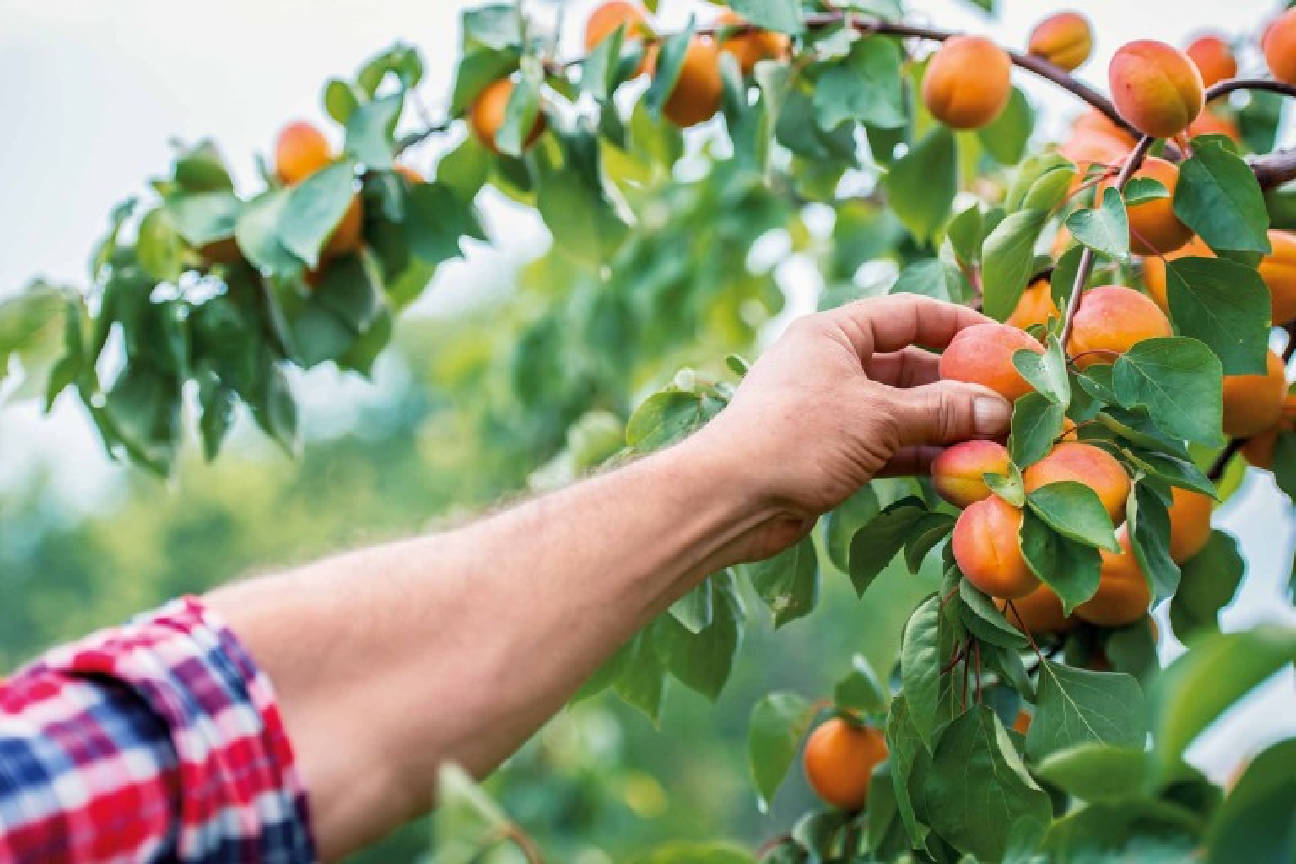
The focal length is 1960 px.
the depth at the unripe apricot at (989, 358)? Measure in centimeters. about 80.8 cm
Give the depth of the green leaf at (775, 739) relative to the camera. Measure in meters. about 0.999 m
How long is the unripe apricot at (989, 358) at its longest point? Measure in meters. about 0.042 m
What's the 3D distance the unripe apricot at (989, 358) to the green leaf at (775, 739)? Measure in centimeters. about 27.8 cm
